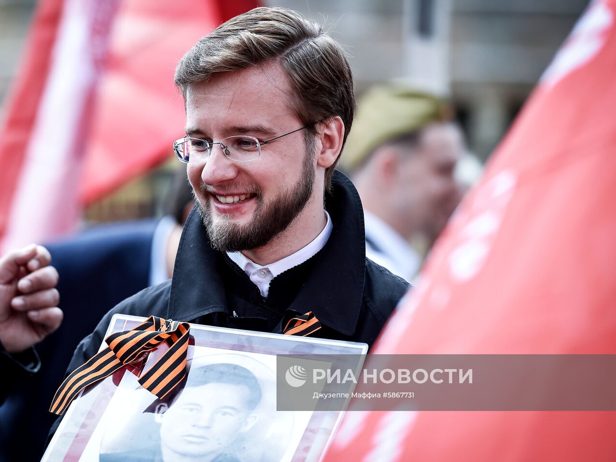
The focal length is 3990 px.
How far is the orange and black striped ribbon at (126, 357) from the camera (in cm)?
400.2
